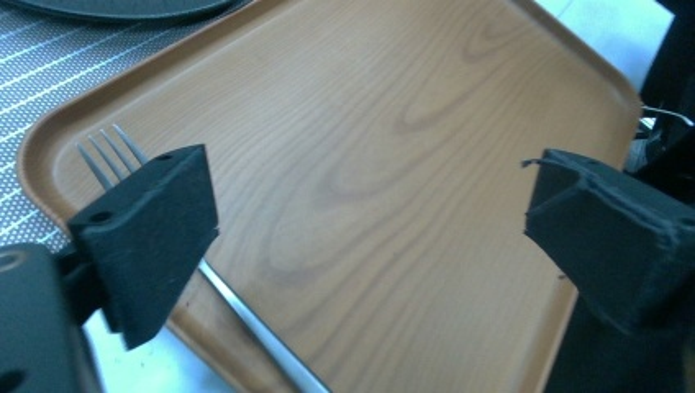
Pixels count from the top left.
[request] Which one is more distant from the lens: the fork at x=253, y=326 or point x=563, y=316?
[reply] Of the two, the fork at x=253, y=326 and point x=563, y=316, the farther is point x=563, y=316.
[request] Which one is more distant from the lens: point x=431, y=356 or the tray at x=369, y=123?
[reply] Of the two, point x=431, y=356 and the tray at x=369, y=123, the farther is the tray at x=369, y=123.
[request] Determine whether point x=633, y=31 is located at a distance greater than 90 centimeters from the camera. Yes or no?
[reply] No.
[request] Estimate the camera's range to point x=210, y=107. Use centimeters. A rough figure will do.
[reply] In this image, the depth of point x=210, y=107 is roughly 20 centimeters.
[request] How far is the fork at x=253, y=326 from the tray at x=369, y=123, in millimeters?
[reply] Going straight from the fork at x=253, y=326 to the tray at x=369, y=123 covers 135 millimeters.
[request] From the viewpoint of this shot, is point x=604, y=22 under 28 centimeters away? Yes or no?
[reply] No.
